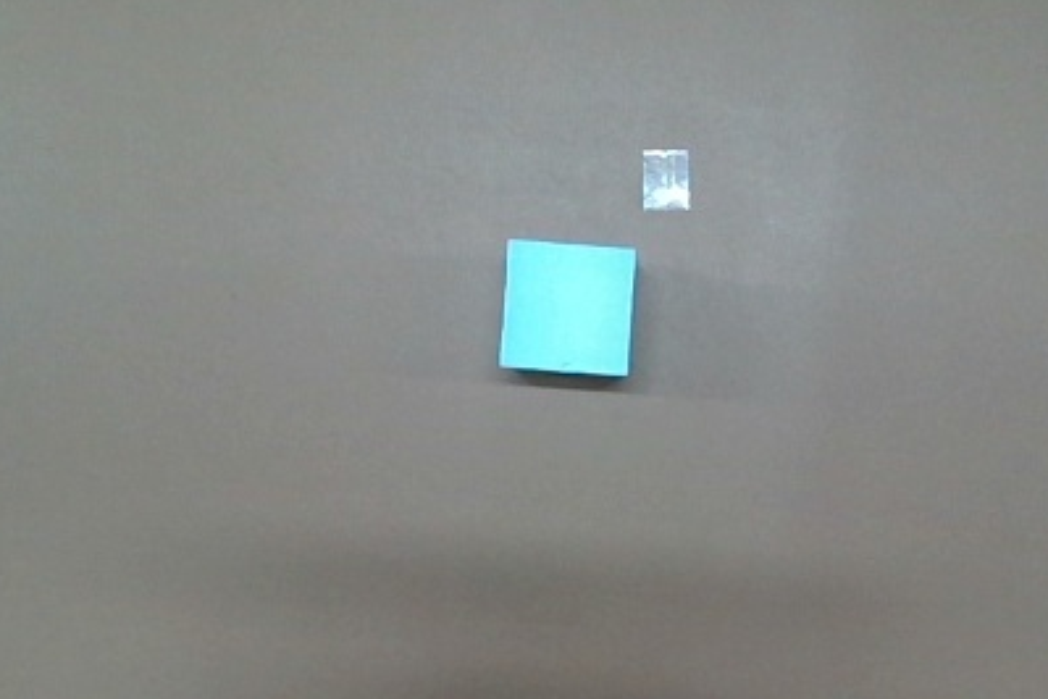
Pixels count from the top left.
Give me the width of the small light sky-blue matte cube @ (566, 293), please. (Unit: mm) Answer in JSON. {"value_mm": 61}
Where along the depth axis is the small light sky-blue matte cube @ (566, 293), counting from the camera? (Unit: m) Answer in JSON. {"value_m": 0.492}
